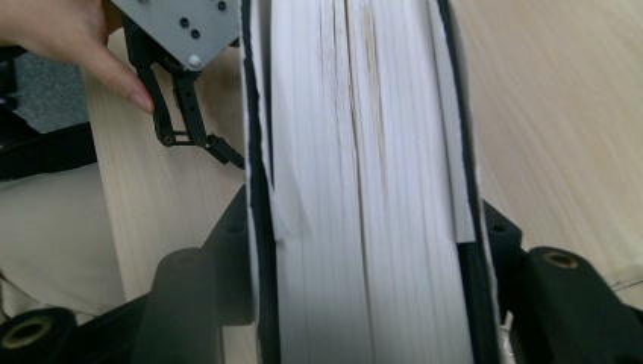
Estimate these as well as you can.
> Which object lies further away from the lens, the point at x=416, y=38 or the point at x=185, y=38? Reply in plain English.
The point at x=185, y=38 is further.
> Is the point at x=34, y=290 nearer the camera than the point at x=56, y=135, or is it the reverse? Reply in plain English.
I'd say the point at x=34, y=290.
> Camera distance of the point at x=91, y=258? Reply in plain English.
I'd estimate 34.1 centimeters.
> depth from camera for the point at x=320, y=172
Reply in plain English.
Its depth is about 7.1 centimeters.
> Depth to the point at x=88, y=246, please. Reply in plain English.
It's about 33.9 centimeters away.
